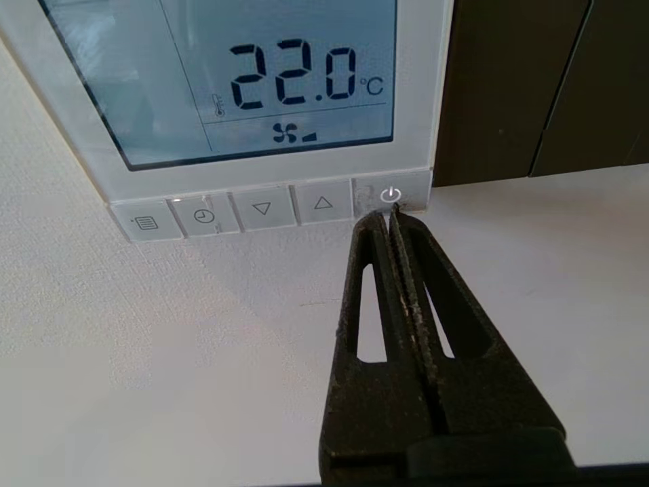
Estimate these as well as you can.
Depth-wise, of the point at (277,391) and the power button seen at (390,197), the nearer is the power button seen at (390,197).
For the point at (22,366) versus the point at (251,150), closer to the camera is the point at (251,150).
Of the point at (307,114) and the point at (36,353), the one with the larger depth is the point at (36,353).
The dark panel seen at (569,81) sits ten centimetres from the camera.
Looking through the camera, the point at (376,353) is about twenty centimetres away.
